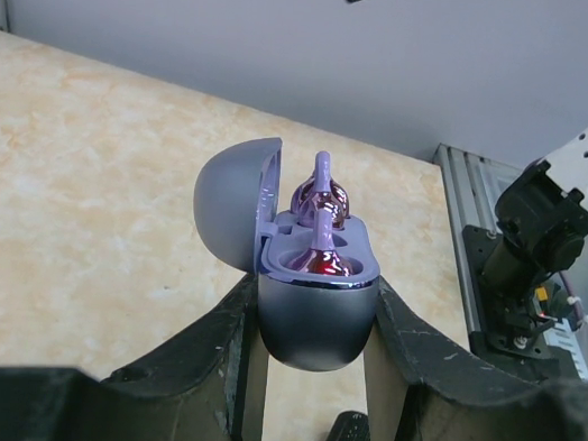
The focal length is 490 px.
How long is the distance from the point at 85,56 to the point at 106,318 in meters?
0.552

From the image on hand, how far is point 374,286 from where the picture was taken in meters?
0.105

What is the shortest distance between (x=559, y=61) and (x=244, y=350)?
0.774 meters

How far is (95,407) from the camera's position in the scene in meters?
0.038

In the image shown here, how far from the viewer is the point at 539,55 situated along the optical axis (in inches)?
27.40

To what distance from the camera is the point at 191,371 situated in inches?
2.97

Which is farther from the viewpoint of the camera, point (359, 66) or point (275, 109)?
point (275, 109)

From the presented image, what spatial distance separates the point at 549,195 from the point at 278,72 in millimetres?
461

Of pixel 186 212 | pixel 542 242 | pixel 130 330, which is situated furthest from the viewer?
pixel 186 212

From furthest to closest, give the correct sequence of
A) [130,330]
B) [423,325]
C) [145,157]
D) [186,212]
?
[145,157]
[186,212]
[130,330]
[423,325]

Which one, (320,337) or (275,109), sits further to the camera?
(275,109)

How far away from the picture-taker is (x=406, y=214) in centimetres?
63.1

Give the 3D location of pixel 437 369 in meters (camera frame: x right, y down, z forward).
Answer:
(0.023, 0.024, 0.076)

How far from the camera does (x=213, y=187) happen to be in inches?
4.10

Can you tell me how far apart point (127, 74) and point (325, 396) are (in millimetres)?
554

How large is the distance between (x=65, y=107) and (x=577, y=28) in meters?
0.703

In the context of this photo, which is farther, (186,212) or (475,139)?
(475,139)

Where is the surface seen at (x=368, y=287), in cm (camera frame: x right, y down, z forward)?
(1.6, 1.4, 10.3)

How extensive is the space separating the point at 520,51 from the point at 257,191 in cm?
72.5

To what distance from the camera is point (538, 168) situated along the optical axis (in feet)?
1.554

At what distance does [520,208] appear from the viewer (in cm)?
48.0

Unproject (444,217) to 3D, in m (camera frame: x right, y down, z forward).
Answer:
(0.205, -0.005, 0.650)

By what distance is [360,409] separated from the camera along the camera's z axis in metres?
0.404
